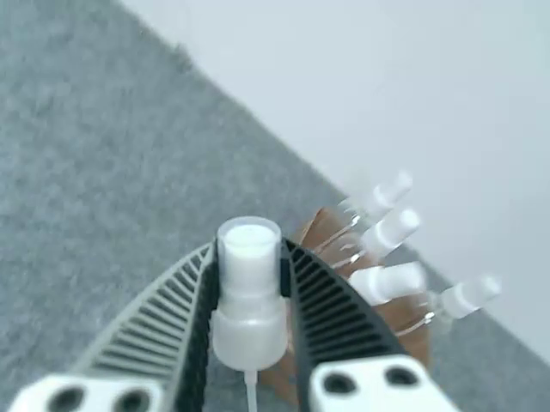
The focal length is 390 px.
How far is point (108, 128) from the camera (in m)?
0.346
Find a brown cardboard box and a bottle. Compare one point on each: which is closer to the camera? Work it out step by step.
Brown cardboard box: at (401, 312), depth ≈ 39.6 cm
Bottle: at (352, 252), depth ≈ 29.7 cm
Comparison: 29.7 < 39.6
Answer: bottle
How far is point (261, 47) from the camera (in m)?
0.436
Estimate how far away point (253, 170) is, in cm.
42.4
